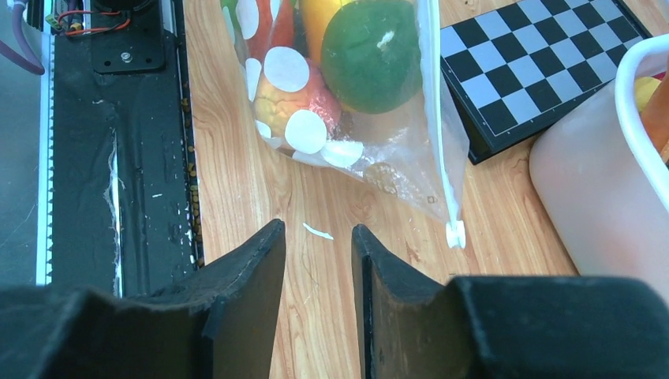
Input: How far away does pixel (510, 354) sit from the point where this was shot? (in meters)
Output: 0.030 m
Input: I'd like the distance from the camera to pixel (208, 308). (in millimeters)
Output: 61 mm
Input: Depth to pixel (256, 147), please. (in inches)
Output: 14.0 in
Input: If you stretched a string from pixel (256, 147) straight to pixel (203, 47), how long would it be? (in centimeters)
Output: 13.5 cm
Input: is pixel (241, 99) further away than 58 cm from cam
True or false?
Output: False
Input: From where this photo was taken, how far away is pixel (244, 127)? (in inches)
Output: 14.2 in
